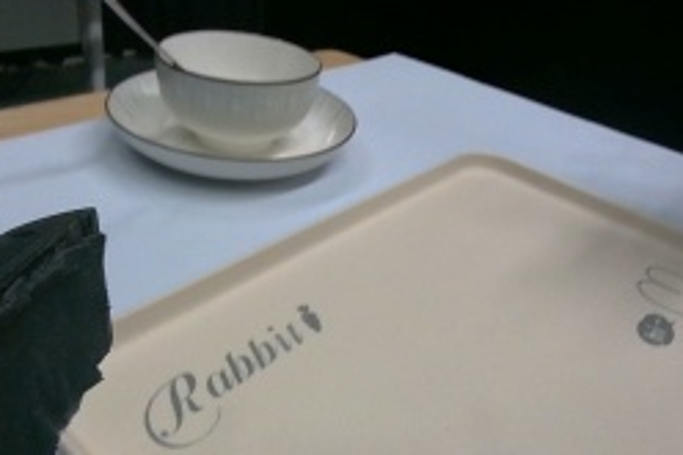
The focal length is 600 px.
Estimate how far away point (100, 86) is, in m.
1.842
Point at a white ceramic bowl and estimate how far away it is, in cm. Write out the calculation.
Location: (240, 92)
Edge pixels: (161, 92), (318, 92)
Apparent size = 318 - 161 = 157 px
Physical size: about 10.4 cm
Depth = focal length * physical size / apparent size = 600 * 10.4 / 157 = 39.7 cm
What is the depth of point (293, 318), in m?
0.293
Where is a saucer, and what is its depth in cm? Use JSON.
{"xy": [196, 161], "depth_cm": 37.2}
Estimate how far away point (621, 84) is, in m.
1.055
